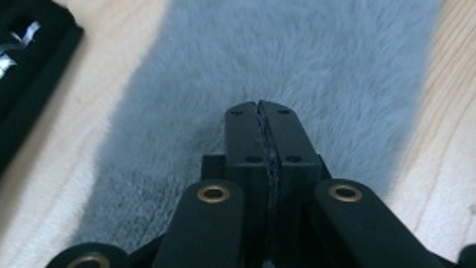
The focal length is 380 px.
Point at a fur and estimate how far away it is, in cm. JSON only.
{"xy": [300, 23], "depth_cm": 15.8}
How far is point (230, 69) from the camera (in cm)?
15.0
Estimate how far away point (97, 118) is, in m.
0.142
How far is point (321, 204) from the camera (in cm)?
7.3
